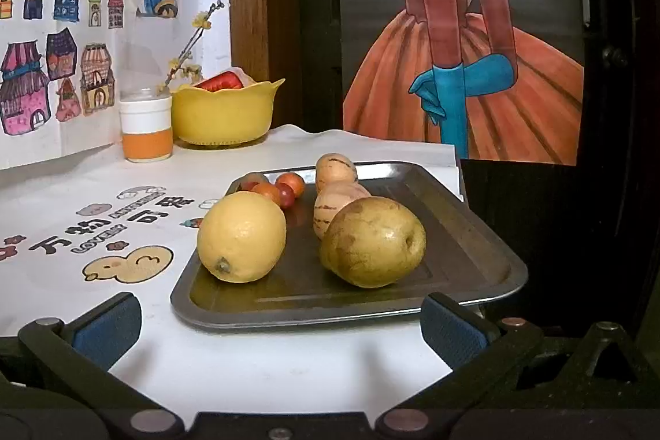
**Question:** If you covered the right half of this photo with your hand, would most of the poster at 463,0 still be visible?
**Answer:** No.

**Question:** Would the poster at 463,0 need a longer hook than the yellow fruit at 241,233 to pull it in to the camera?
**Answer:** Yes.

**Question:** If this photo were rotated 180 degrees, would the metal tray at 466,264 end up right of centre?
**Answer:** No.

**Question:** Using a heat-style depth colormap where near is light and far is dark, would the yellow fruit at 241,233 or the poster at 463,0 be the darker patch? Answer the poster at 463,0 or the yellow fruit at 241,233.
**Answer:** The poster.

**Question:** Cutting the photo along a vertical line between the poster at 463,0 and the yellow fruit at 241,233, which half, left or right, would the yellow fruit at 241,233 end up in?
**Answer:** Left.

